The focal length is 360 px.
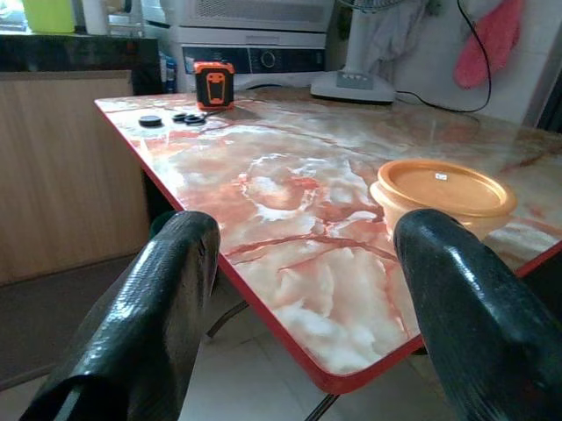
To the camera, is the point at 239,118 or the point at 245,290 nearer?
the point at 245,290

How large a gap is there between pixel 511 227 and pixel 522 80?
0.71 metres

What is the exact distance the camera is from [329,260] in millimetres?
314

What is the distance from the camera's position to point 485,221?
0.29 meters

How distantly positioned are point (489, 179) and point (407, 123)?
0.45 meters

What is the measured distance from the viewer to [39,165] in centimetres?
105.5

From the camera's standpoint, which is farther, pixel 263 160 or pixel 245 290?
pixel 263 160

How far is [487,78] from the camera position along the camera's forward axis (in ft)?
3.02

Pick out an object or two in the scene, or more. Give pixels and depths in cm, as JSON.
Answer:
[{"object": "marble-patterned worktop", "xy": [291, 174], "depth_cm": 47.5}, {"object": "round lidded orange plastic bowl", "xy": [447, 194], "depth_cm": 34.6}]

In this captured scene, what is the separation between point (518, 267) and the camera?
324mm

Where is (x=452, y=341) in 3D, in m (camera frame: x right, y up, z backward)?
(0.035, -0.028, -0.072)

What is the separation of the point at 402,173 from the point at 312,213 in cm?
10.4

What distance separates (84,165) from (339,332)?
3.696 ft

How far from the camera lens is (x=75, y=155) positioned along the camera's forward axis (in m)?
1.09

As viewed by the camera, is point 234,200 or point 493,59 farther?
point 493,59

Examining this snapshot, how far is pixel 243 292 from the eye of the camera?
29.1 centimetres

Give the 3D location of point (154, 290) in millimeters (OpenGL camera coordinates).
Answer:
(-24, -15, -64)

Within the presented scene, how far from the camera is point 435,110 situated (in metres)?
0.90
